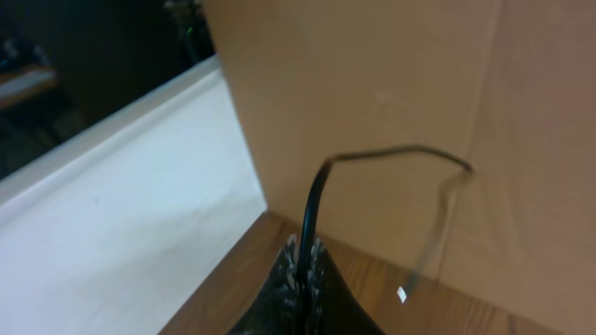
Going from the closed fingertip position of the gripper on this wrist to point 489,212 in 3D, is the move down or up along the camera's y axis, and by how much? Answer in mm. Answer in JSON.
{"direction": "down", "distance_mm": 31}

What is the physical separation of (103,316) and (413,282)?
54.8cm

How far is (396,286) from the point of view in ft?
1.899

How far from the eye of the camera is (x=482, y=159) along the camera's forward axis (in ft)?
1.259

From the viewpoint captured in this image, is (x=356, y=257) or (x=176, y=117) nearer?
(x=176, y=117)

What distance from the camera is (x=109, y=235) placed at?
1.538ft

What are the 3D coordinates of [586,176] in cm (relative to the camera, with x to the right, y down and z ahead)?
(32.0, 1.1, 32.9)

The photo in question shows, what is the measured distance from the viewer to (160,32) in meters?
0.974

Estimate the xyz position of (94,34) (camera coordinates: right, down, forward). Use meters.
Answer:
(-0.560, -0.367, 0.835)

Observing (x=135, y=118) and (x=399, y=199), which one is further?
(x=399, y=199)

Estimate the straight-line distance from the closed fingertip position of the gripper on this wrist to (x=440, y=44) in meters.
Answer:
0.335

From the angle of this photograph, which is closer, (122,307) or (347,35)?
(347,35)

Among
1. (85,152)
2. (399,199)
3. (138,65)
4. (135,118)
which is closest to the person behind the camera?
(85,152)

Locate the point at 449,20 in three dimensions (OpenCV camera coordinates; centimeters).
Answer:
(16.2, -15.3, 31.5)

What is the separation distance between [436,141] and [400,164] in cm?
7.0

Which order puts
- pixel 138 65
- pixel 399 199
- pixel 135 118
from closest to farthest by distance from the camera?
pixel 135 118, pixel 399 199, pixel 138 65

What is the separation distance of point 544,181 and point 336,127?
0.279m

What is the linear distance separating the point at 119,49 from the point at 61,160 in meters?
0.622

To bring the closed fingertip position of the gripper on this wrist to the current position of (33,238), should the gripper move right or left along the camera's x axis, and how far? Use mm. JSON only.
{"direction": "left", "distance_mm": 338}

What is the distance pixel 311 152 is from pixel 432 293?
13.58 inches

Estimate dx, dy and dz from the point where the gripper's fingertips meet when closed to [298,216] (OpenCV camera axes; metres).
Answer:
(0.008, 0.085, 0.630)

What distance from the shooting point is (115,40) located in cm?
87.3

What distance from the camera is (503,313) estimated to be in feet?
1.672

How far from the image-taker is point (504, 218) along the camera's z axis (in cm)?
41.5

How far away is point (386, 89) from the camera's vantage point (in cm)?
40.2

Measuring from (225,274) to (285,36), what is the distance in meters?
0.503

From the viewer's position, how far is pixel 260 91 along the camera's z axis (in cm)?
54.6
